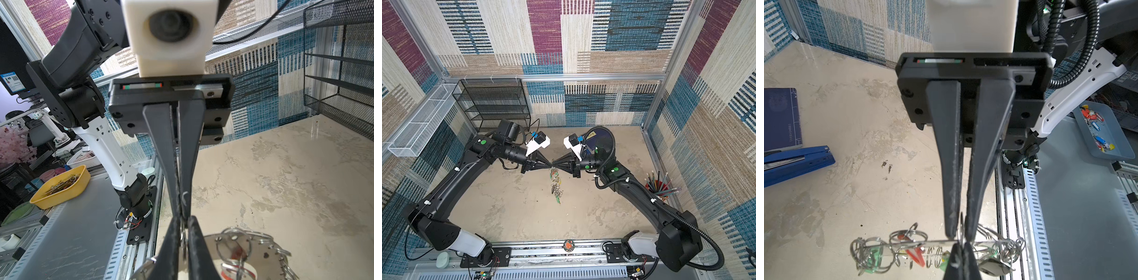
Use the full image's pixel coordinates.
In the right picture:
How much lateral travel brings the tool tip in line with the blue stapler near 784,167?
354 millimetres to the left
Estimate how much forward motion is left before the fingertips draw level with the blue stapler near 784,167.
about 245 millimetres
